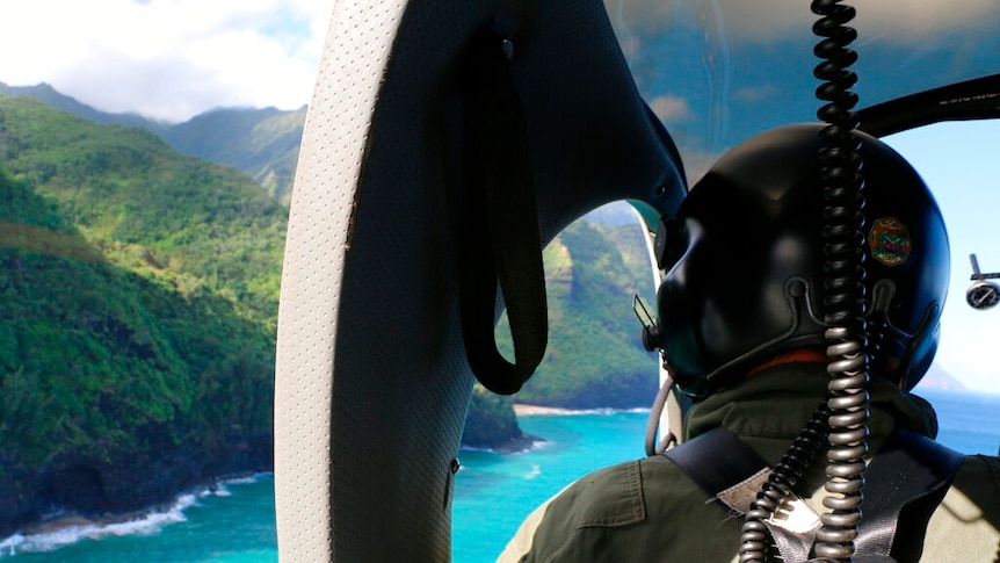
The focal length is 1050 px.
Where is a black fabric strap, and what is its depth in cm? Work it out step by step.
Location: (497, 221)
Edge pixels: (490, 29), (507, 391)
Span in the image = √((507 - 490)² + (391 - 29)²) = 362 px
Real span ≈ 30.3 cm
Distance = focal length × real span / span in the image = 1050 × 30.3 / 362 = 87.9 cm
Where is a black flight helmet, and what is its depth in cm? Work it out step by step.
Location: (782, 261)
Edge pixels: (661, 284), (947, 240)
Span in the image = √((947 - 661)² + (284 - 240)²) = 289 px
Real span ≈ 28.8 cm
Distance = focal length × real span / span in the image = 1050 × 28.8 / 289 = 104.6 cm
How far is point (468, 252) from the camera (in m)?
0.912
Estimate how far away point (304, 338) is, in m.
0.818
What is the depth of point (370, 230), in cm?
82.1
